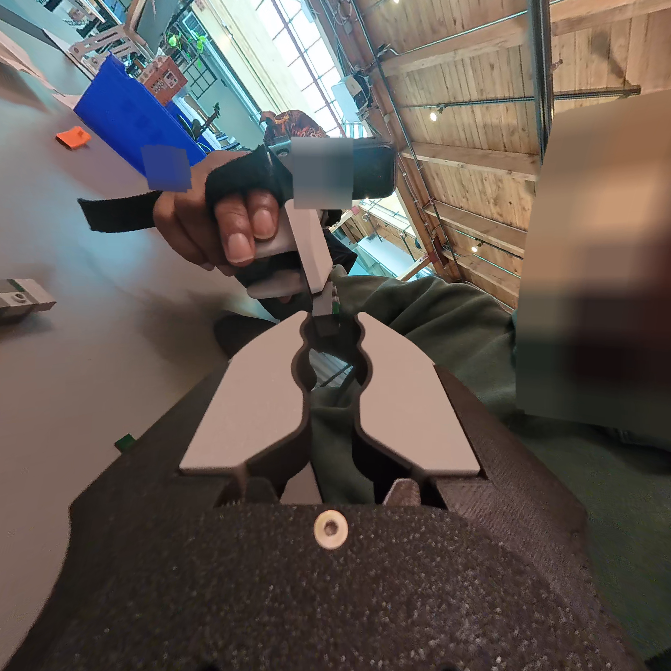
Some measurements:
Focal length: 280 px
please estimate depth for the point at (478,339)
No need to be exact. Don't use digits.
=> Fourteen inches
quick check: the point at (581,446) or the point at (116,230) closer to cam?
=> The point at (116,230)
What distance is the point at (519,90) from the camera at? No need to be exact. Don't use digits.
=> One hundred eleven inches
What's the camera's distance to the point at (506,159)? No need to be exact. Don't use digits.
=> One hundred thirty-five inches
Let me know the depth of the point at (120,20). No need to be exact. Don't use digits.
=> One hundred fifty-nine inches
Using depth, how far is the point at (478,339) from the point at (581,446)? No need to be exact. Don't use digits.
=> Six inches
how far is the point at (506,159) from the point at (116,230) in real life
No need to be exact. Don't use digits.
=> One hundred seventy-five inches
